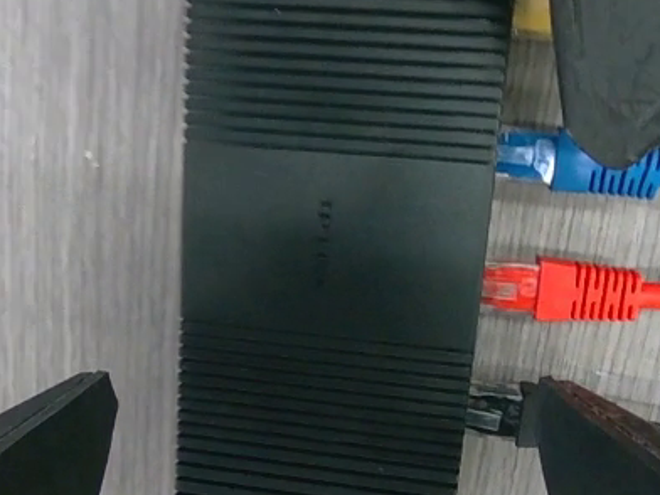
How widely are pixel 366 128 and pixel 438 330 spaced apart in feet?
0.144

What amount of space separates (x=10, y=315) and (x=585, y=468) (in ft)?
0.498

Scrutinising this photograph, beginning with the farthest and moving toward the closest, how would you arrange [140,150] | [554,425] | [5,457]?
1. [140,150]
2. [554,425]
3. [5,457]

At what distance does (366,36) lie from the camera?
0.145 metres

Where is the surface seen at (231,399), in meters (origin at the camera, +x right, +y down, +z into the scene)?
(-0.022, 0.034, 0.160)

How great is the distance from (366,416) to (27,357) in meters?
0.099

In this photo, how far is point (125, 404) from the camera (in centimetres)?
19.5

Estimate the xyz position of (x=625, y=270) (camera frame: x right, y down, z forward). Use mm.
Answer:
(64, 5, 158)

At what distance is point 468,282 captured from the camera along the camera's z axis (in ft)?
0.487

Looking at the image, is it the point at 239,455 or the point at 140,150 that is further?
the point at 140,150

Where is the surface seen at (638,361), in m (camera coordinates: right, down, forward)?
(0.074, 0.027, 0.171)

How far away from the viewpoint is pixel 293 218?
0.501ft

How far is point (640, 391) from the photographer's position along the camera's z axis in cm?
17.2

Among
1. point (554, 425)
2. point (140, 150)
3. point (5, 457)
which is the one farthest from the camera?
point (140, 150)

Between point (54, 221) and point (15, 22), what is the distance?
4.9cm

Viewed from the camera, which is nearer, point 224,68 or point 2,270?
point 224,68

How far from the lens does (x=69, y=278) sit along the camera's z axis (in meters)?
0.191

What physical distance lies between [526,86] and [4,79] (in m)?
0.127

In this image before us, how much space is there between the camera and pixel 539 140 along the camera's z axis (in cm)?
15.1

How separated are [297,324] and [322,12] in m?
0.063

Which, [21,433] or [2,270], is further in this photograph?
[2,270]

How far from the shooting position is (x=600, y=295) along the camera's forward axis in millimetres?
156

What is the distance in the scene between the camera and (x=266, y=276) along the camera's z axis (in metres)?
0.155
